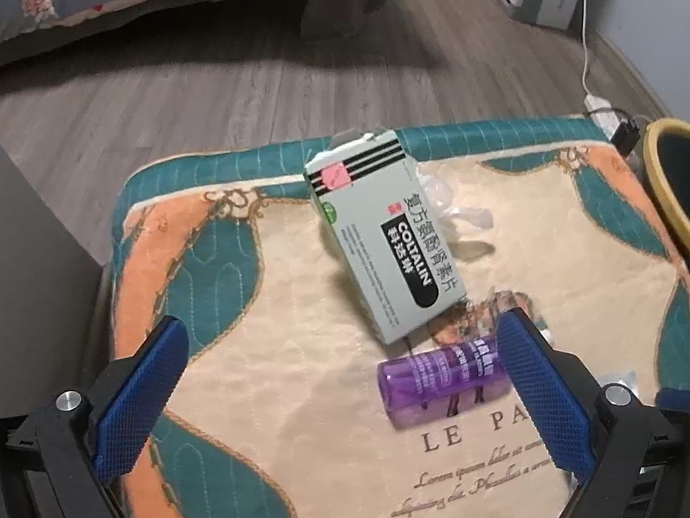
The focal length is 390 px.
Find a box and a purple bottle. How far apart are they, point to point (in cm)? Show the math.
Box: at (366, 190), depth ≈ 24.4 cm
Purple bottle: at (456, 368), depth ≈ 21.3 cm
Gap in the image plane ≈ 12.1 cm
Depth gap = 24.4 − 21.3 = 3.1 cm
Distance = √(gap in the image plane² + depth gap²) = √(12.1² + 3.1²) = 12.5 cm
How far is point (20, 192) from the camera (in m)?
0.274
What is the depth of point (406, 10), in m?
1.039
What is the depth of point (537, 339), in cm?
8.9
